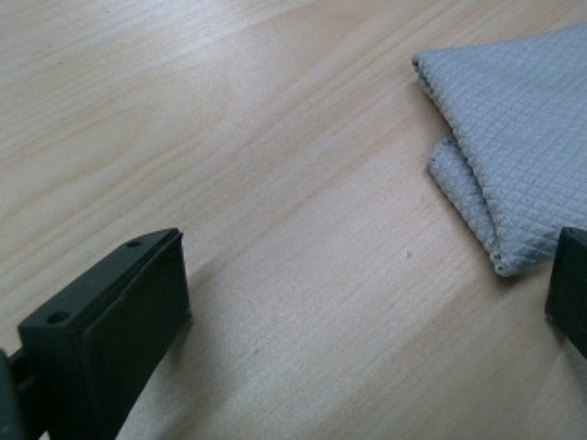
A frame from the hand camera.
### the depth at the cloth at pixel <582, 118>? Round it. Tell me briefly.
11 cm from the camera.

### In this picture, how far from the camera is the spot at <448, 158>? Round it. Tell me briefly.
11 cm.

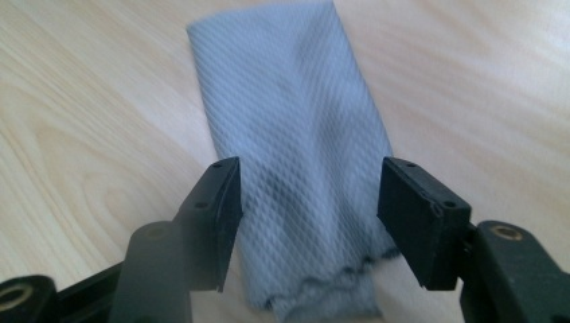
### the depth at the spot at <296, 194>? Round it. Tell me briefly.
9 cm from the camera.

### In this picture, how far from the camera is the cloth at pixel <303, 135>? Round it. Tell me briefly.
12 cm.

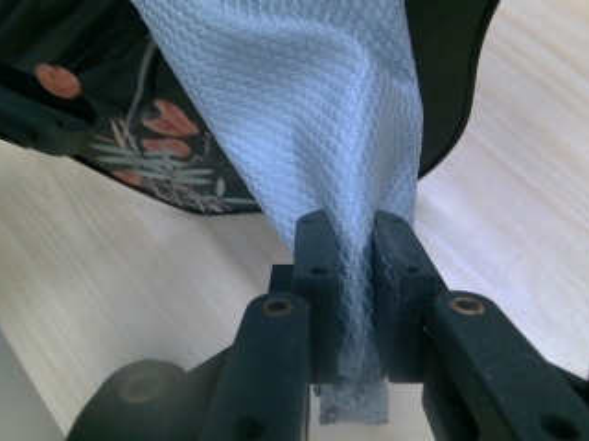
### the depth at the spot at <496, 294>? Round it. Tell me briefly.
21 cm from the camera.

### In this picture, how far from the camera is the light blue cloth at pixel <310, 111>? Round it. Tell me briefly.
11 cm.

